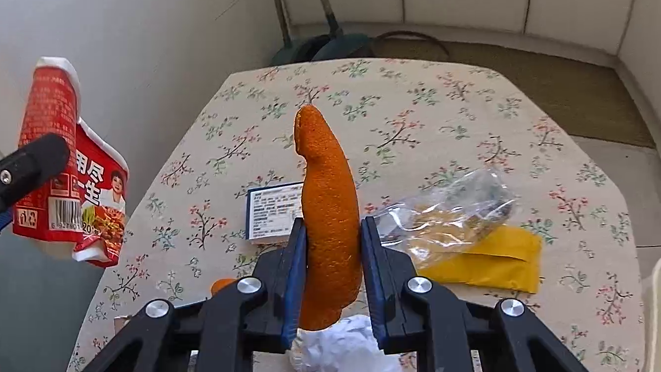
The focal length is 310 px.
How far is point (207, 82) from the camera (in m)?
0.651
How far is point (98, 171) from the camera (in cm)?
16.0
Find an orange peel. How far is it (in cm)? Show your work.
Location: (329, 222)
Endpoints: (303, 218), (359, 216)
Apparent span = sqrt((359 - 303)^2 + (218 - 216)^2) = 56 px
True span: about 2.1 cm
Distance = focal length * true span / apparent span = 310 * 2.1 / 56 = 11.6 cm
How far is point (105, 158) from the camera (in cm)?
16.9
